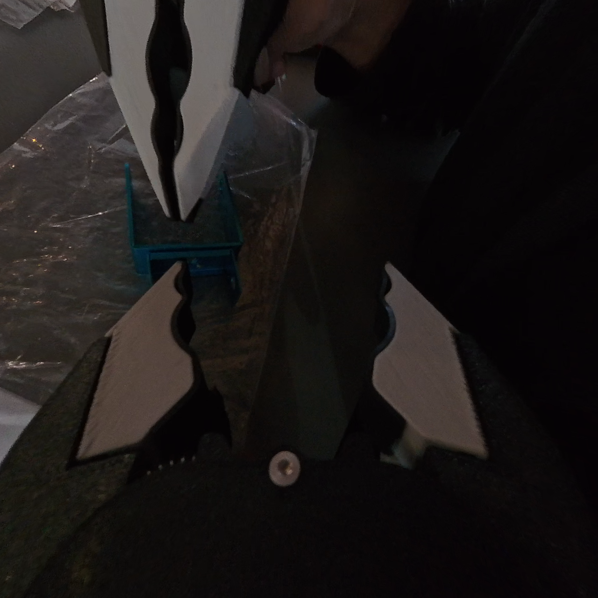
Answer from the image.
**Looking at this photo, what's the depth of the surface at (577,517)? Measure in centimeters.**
Around 5.3 centimeters.

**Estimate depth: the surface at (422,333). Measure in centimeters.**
Around 9.0 centimeters.

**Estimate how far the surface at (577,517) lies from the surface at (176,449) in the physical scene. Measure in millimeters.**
Around 79 millimeters.

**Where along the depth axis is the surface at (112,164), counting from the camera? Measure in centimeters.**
Around 17.2 centimeters.

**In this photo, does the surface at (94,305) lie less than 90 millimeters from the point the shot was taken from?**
No.

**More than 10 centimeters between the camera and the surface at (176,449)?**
No.

